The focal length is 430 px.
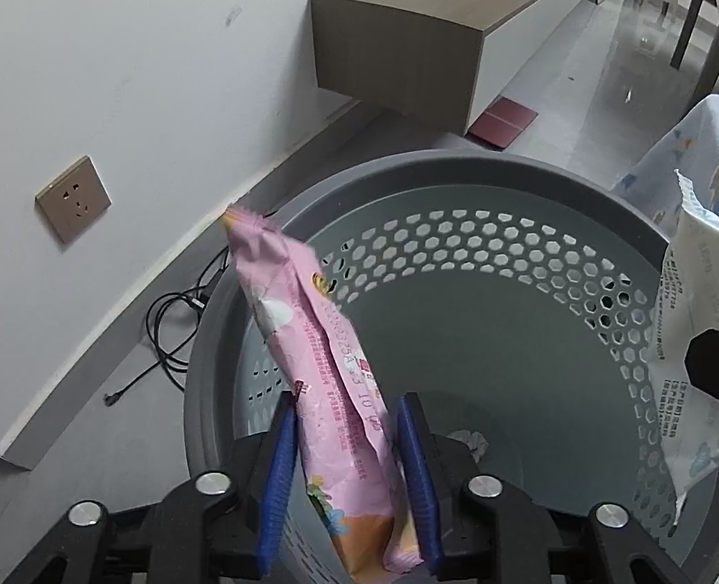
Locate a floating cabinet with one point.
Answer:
(453,13)

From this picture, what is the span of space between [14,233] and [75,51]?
0.230 meters

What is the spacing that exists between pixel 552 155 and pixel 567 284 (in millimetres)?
866

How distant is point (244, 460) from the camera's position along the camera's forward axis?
9.0 centimetres

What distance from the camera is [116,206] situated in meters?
0.518

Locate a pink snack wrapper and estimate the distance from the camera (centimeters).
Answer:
(321, 388), 11.3 centimeters

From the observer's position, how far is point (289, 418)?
0.105 meters

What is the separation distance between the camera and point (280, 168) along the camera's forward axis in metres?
0.805

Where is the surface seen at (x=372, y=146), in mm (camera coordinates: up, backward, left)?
(341, -960, -31)

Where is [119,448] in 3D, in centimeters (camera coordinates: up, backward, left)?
(-24.5, -56.4, 37.6)

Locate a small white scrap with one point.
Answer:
(471, 441)

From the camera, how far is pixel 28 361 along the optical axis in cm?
47.3

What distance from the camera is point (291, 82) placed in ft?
2.327

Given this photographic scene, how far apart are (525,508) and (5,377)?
2.138 feet

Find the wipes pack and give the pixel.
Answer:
(706, 278)

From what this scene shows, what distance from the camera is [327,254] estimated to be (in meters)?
0.226

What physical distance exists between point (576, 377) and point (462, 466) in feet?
0.768

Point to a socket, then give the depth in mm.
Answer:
[74,197], 440 mm

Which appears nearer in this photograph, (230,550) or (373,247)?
(230,550)

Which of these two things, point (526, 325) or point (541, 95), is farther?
point (541, 95)

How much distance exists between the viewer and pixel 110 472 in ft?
1.772

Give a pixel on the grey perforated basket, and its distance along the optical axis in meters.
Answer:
(488, 187), 0.236 meters

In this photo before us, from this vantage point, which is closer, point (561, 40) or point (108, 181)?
point (108, 181)
